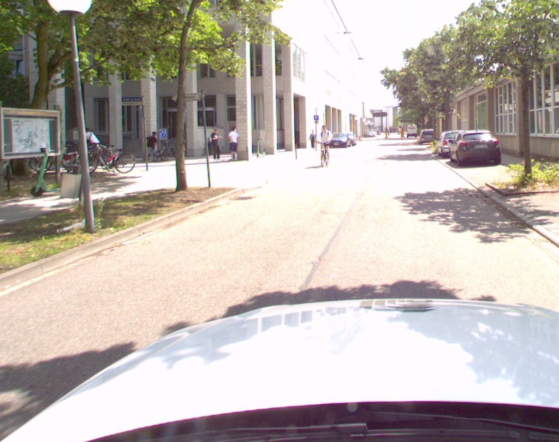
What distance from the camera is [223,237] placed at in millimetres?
7338

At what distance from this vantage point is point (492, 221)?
704 cm

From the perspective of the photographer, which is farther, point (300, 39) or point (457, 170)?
point (300, 39)

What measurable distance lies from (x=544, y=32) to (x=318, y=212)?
591 centimetres

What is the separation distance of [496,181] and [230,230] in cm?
725

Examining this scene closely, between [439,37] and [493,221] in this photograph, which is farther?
[439,37]

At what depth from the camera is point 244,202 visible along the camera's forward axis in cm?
1120

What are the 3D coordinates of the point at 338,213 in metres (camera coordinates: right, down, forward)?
(1.13, -0.12, 8.45)

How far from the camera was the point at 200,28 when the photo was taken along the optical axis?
47.5 ft

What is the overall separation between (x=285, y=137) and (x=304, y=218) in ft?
121

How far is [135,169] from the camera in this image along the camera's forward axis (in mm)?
20377

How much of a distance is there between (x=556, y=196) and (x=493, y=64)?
11.1 feet

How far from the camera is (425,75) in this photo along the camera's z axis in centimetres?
2543

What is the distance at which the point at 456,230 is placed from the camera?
6.57 metres

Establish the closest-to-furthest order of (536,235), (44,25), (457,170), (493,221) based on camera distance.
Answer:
(536,235) → (493,221) → (44,25) → (457,170)

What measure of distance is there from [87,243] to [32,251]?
0.62 meters

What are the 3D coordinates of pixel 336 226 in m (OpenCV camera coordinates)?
(0.97, 0.09, 7.44)

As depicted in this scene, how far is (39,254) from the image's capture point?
668 centimetres

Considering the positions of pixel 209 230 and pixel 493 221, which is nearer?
pixel 493 221

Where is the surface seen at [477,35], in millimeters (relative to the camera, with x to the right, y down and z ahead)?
(4536, -4158, 9139)

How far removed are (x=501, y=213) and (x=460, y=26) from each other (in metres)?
5.01

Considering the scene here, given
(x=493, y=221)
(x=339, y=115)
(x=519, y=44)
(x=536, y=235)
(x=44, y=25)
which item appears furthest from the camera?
(x=339, y=115)

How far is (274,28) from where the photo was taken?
12579 mm
